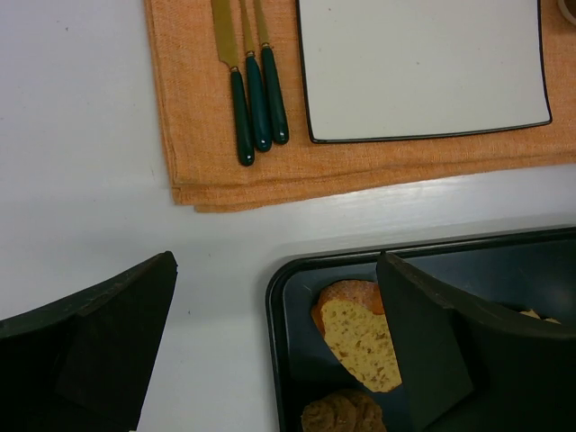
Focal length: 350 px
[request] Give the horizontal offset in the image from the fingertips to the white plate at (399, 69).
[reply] right 103 mm
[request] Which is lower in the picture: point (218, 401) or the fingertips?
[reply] point (218, 401)
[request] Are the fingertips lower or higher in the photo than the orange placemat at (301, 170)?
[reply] lower
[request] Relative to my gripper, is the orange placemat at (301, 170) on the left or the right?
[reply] right
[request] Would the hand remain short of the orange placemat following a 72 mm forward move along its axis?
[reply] yes
